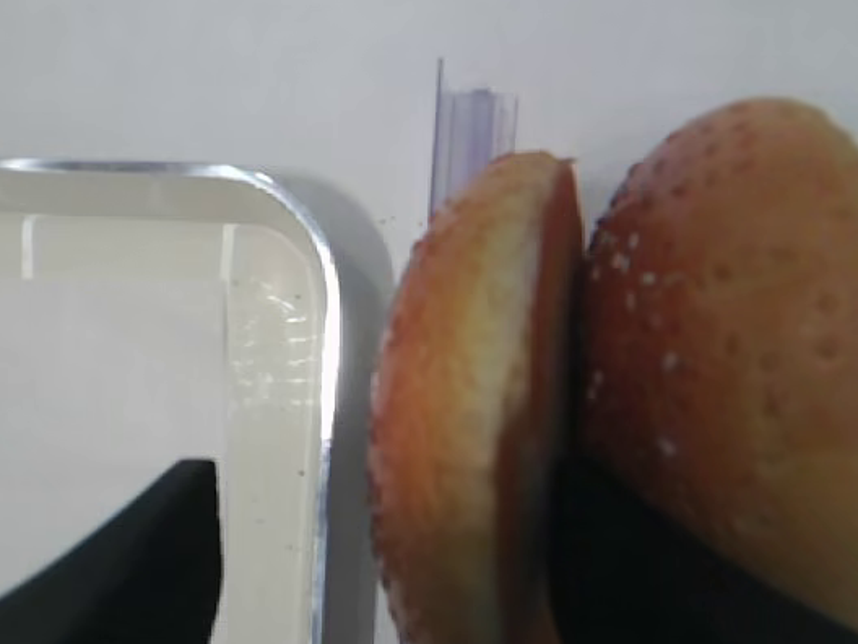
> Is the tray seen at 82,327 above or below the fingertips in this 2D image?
above
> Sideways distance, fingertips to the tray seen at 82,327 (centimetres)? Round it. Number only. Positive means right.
-8
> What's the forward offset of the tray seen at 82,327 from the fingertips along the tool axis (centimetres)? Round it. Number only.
9
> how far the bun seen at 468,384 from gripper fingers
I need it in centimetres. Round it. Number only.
4
